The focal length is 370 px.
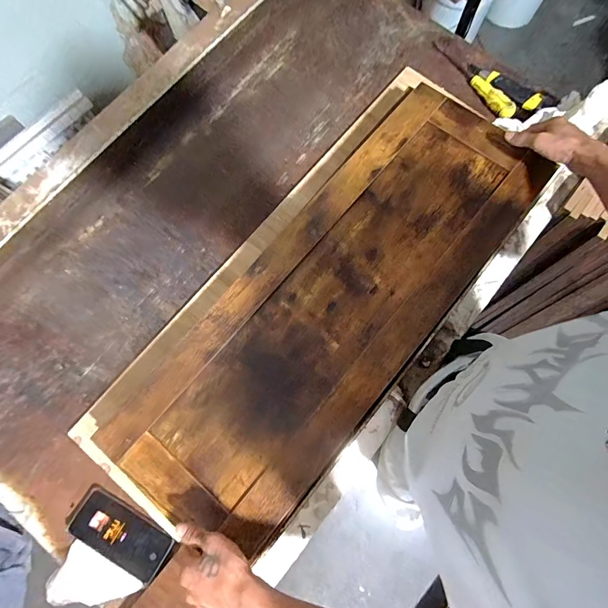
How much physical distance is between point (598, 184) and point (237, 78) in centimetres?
72.5

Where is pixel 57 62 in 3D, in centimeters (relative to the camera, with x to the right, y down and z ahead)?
(-64.2, -62.9, 100.5)

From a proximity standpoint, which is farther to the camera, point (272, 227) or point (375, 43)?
point (375, 43)

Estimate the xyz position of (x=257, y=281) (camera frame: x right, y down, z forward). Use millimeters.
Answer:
(-77, -37, 622)

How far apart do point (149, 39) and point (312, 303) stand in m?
1.08

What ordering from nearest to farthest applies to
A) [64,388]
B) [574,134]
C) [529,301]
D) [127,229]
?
[574,134] → [64,388] → [127,229] → [529,301]

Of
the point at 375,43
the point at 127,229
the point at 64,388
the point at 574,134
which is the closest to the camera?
the point at 574,134

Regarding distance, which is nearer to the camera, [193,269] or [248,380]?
[248,380]

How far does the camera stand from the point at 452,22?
1.74 meters

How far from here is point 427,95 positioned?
706mm

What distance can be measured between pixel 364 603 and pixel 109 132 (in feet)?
5.40

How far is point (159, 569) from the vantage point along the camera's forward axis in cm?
59.7

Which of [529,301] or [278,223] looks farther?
[529,301]

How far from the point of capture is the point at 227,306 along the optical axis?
2.016 feet

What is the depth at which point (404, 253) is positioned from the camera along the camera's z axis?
2.069 ft

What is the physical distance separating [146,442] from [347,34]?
0.94 meters

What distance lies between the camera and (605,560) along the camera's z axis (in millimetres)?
165

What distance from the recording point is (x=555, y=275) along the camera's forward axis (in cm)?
84.2

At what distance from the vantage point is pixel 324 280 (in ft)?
2.05

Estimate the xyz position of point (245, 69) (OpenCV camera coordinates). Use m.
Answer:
(-0.127, -0.518, 0.837)

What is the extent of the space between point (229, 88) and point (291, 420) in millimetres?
720

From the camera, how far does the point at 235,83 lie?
83.2cm

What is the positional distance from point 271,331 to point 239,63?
0.63 metres
